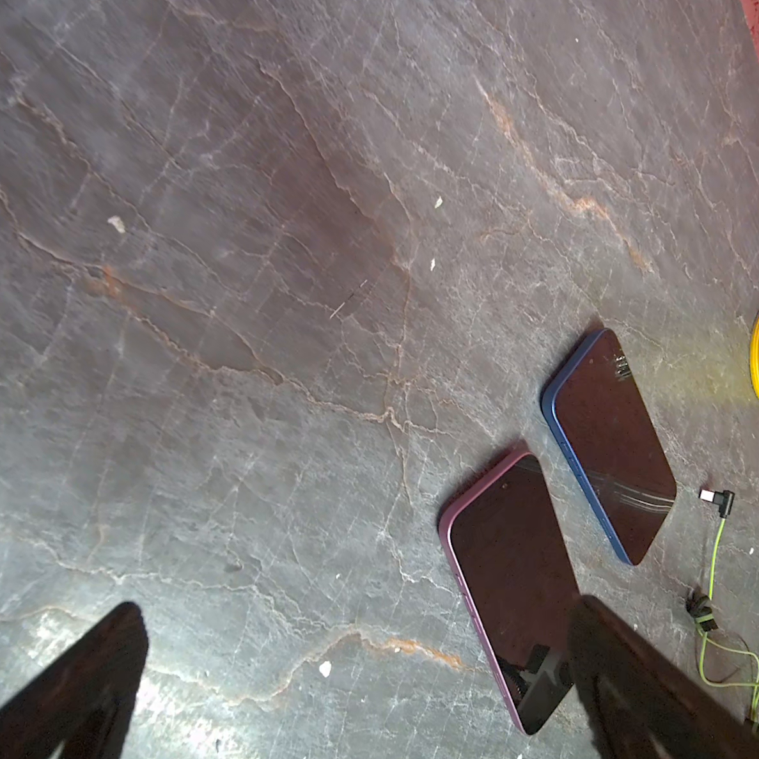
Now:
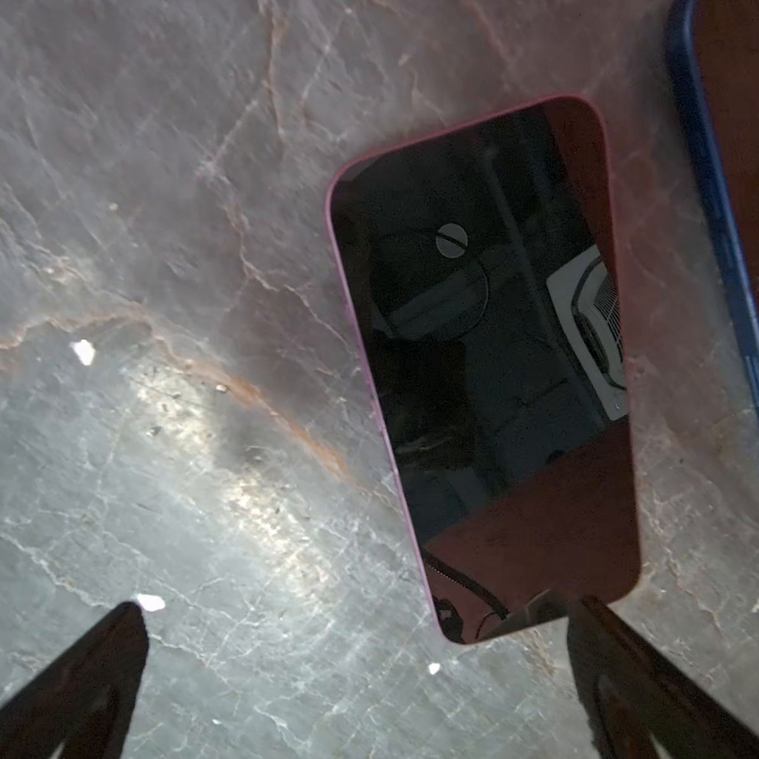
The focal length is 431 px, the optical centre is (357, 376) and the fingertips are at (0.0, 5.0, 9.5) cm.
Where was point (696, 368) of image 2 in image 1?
[583, 530]
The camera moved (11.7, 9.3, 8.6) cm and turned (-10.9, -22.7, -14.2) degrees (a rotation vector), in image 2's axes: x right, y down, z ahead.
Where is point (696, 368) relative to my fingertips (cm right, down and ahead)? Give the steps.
Match in image 1: (583, 530)
Lens distortion: small, but non-square pixels can throw off triangulation
Estimated depth ≈ 13.3 cm
Right of the camera = (x - centre x) * depth / focal length = (696 - 357) * 13.3 / 431 = 10.5 cm
Down from the camera = (y - centre y) * depth / focal length = (368 - 376) * 13.3 / 431 = -0.2 cm
From the fingertips = (right, down, depth) - fingertips = (10.5, -0.2, 13.3) - (0.0, 5.0, 9.5) = (10.5, -5.2, 3.8) cm
Between the fingers? no
